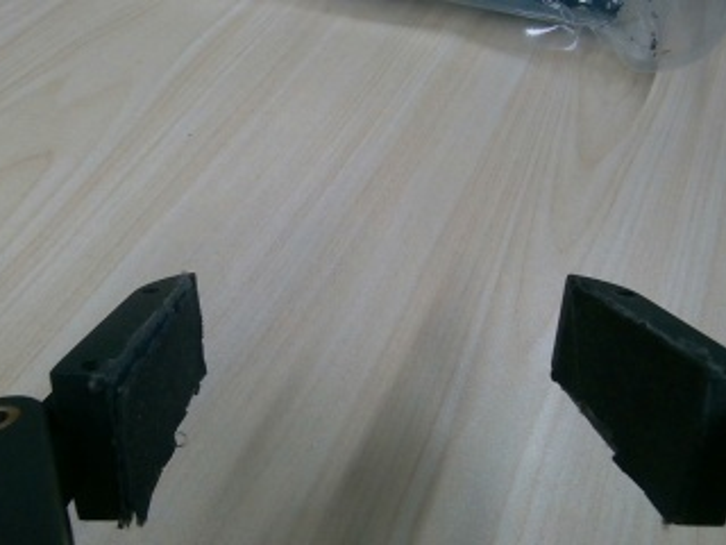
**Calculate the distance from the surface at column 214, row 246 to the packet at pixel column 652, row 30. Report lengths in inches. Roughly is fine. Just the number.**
9

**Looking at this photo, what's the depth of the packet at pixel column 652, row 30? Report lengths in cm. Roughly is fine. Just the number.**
24

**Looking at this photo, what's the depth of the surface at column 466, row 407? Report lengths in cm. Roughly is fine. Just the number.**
14

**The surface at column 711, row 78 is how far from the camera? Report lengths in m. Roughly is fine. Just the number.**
0.22

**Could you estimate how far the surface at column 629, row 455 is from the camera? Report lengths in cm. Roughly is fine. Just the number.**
8

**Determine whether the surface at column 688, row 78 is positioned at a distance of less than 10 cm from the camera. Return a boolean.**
False

